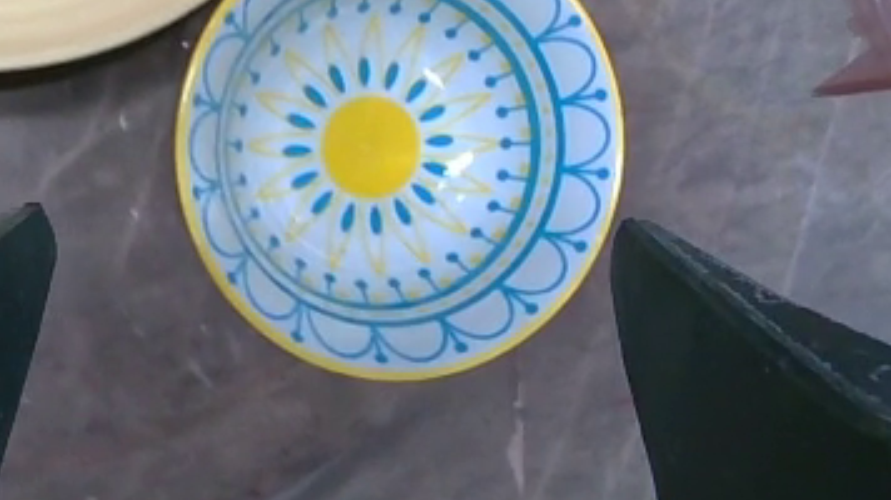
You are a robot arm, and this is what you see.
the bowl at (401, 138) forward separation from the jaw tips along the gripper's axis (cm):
11
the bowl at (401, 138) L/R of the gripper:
right
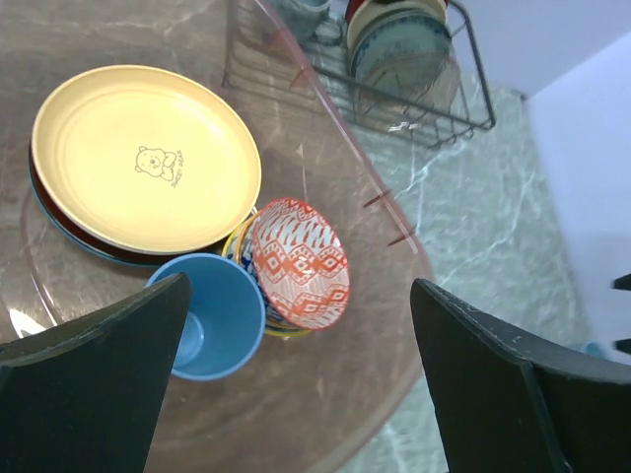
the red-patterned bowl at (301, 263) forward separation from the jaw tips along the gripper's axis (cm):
14
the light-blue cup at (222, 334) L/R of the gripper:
left
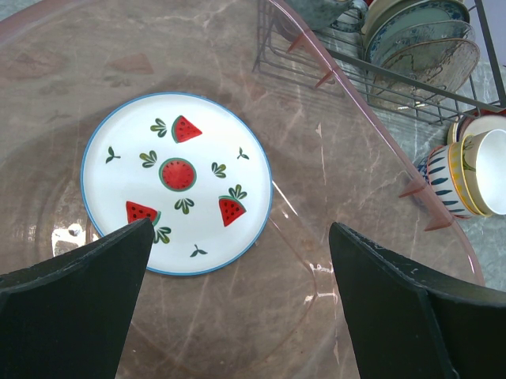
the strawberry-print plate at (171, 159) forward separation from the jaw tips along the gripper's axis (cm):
17
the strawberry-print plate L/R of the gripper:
left
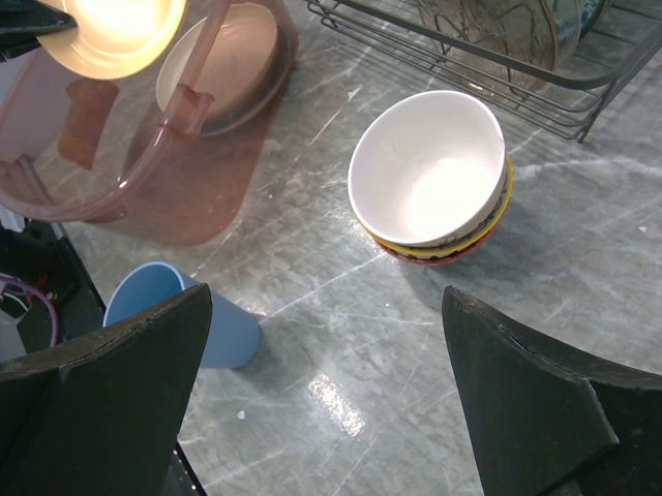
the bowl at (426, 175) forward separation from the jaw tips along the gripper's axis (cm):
18
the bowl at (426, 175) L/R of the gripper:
right
